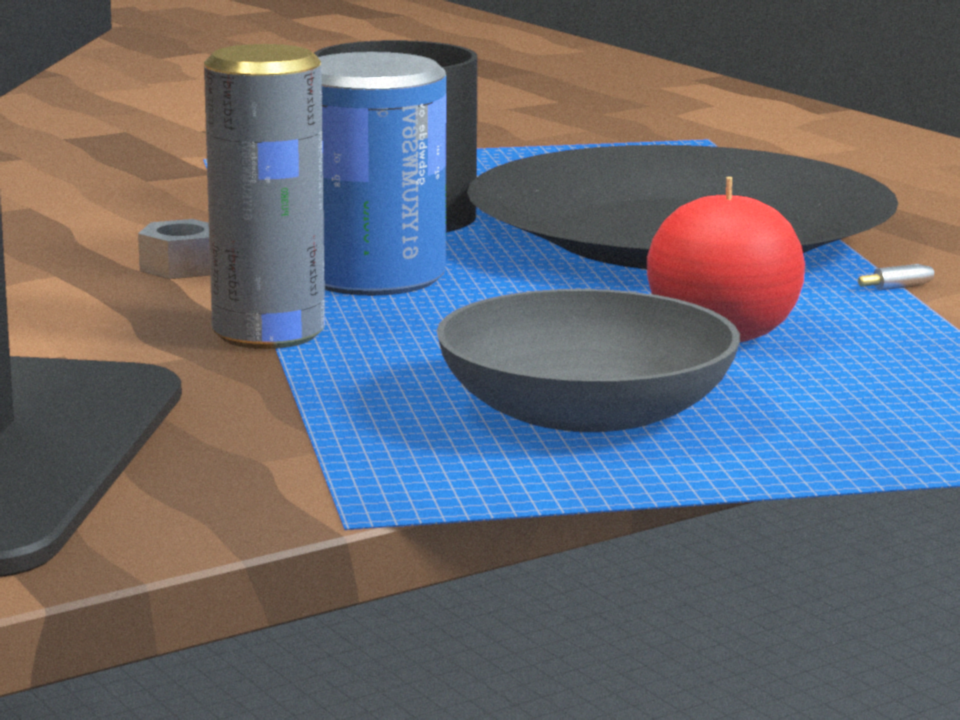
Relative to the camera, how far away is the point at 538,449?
37.27 inches

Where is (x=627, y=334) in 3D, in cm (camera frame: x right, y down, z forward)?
(6.6, -1.1, 103.4)

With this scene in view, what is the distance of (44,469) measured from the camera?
895 mm

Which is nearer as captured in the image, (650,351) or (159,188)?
(650,351)

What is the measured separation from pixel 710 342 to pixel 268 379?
19.7 centimetres

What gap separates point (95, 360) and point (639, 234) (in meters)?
0.350

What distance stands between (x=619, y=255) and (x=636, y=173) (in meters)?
0.174

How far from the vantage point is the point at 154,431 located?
3.146ft

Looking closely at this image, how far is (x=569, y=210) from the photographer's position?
1294 millimetres

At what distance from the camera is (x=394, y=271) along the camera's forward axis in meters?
1.145

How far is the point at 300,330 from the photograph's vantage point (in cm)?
106.8

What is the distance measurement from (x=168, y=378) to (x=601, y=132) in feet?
1.880

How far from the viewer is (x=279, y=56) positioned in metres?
1.041

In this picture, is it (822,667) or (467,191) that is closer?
(467,191)

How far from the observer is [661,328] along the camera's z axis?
1.028 meters

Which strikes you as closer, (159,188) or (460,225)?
(460,225)

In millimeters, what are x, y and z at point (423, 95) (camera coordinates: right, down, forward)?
(-28, -129, 1127)
